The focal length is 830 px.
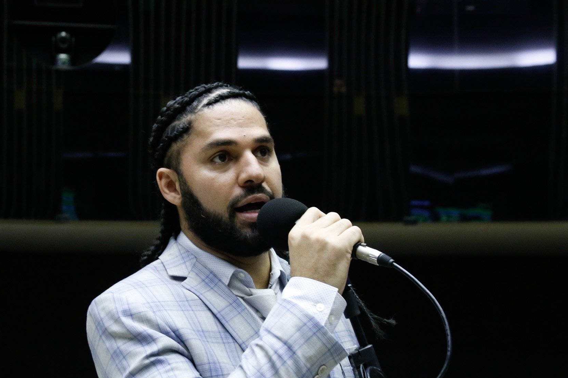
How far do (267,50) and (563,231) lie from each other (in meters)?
3.90

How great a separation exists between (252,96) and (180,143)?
166 millimetres

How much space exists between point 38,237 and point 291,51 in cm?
363

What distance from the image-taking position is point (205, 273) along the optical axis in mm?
1289

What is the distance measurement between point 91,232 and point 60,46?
7.01 ft

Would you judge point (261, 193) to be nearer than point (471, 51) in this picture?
Yes

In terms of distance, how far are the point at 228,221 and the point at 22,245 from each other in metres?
9.14

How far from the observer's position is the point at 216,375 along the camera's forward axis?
3.75 ft

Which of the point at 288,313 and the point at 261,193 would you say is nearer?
the point at 288,313

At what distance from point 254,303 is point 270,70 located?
7993 millimetres

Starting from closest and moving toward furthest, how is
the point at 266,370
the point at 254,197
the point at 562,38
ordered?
the point at 266,370
the point at 254,197
the point at 562,38

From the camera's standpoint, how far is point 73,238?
9.81 m

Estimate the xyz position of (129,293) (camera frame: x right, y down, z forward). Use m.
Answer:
(-0.22, 0.15, 1.19)

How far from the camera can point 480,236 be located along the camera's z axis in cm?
970

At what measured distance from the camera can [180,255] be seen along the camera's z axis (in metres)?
1.33

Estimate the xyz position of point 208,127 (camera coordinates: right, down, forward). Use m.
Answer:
(-0.12, -0.10, 1.31)

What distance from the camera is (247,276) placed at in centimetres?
132

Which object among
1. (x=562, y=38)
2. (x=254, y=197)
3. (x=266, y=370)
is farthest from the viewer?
(x=562, y=38)

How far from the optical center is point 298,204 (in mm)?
1206

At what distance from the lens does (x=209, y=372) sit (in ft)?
3.74

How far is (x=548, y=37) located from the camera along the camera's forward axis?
9.03 metres

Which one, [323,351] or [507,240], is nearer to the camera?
[323,351]

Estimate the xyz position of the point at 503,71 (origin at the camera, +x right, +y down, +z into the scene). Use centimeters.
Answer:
(237, -126, 907)
